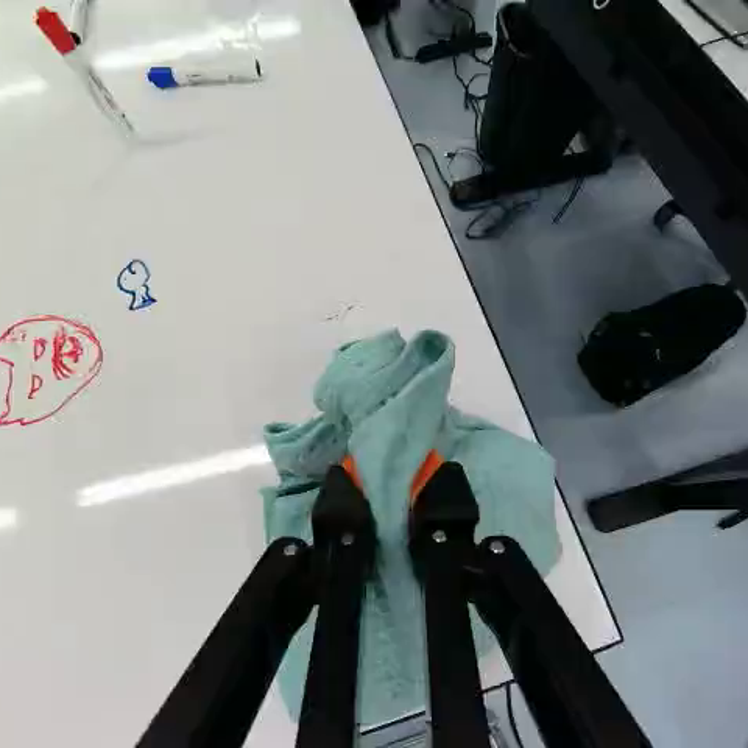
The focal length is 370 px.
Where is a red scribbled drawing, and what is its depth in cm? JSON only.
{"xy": [52, 354], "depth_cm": 30.7}
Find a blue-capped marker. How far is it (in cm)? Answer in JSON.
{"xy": [248, 70], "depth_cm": 39.8}
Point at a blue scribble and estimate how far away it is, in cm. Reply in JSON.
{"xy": [134, 276], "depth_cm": 33.0}
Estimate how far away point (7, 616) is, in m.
0.25
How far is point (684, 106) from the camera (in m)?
0.48
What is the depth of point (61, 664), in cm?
23.9
